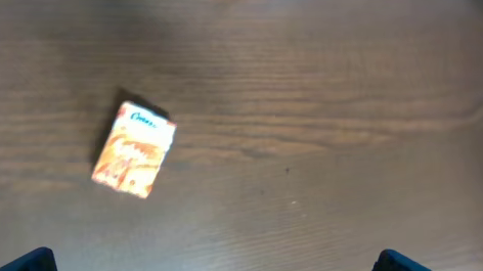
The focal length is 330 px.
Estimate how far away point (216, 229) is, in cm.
33.3
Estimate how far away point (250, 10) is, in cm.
37.8
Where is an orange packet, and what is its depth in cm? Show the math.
Pixel: (138, 144)
Edge pixels: (117, 191), (151, 112)
Size in the image = √((151 − 117)² + (191 − 112)²) = 86 px
True size ≈ 7.5 cm
Depth = focal length × true size / size in the image = 330 × 7.5 / 86 = 28.8 cm
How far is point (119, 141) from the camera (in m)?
0.29
